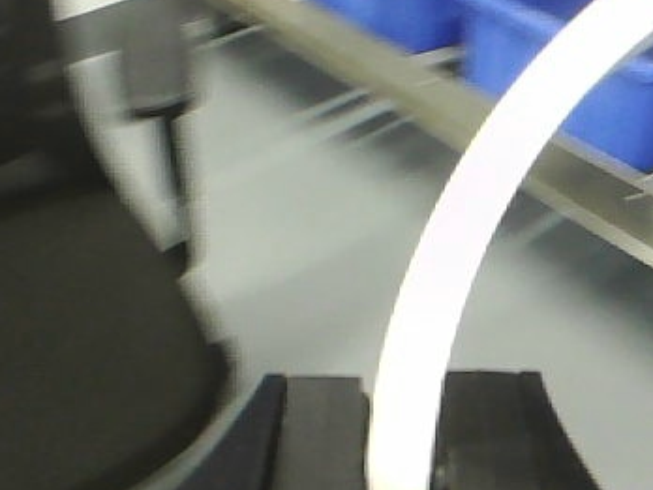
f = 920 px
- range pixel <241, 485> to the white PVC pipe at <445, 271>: 3.2 cm
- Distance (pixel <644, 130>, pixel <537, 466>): 96.8 cm
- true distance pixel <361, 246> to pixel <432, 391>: 168.8 cm
